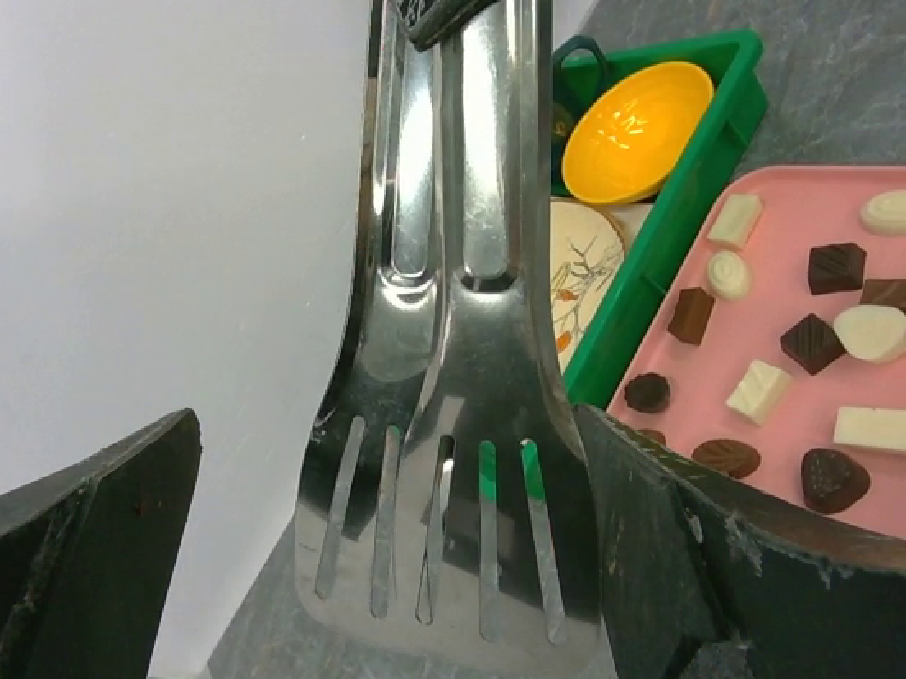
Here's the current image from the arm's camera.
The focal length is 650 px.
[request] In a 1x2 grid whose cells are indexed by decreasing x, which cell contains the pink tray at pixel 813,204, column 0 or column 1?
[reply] Column 0.
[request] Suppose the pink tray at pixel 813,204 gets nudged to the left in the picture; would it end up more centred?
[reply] Yes.
